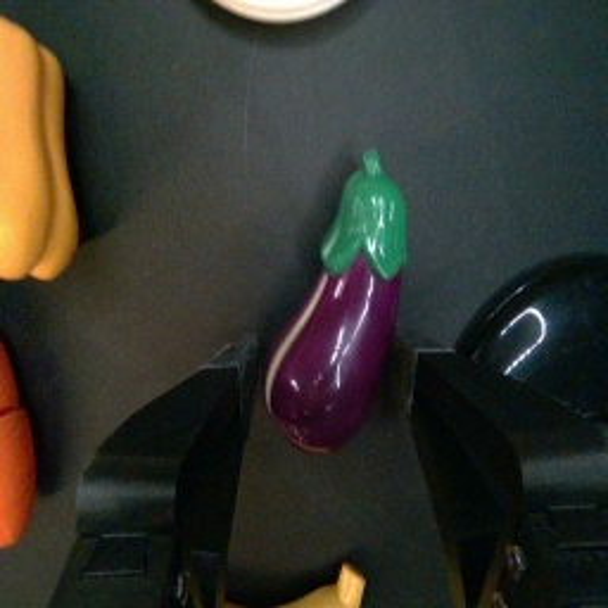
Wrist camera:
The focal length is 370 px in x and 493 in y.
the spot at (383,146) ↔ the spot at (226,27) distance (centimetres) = 7.1
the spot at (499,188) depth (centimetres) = 15.4
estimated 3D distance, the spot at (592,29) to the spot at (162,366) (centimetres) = 20.4
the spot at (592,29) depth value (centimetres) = 14.4
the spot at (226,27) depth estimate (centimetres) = 14.6
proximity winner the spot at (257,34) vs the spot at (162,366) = spot at (257,34)
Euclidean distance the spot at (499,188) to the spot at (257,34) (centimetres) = 10.9
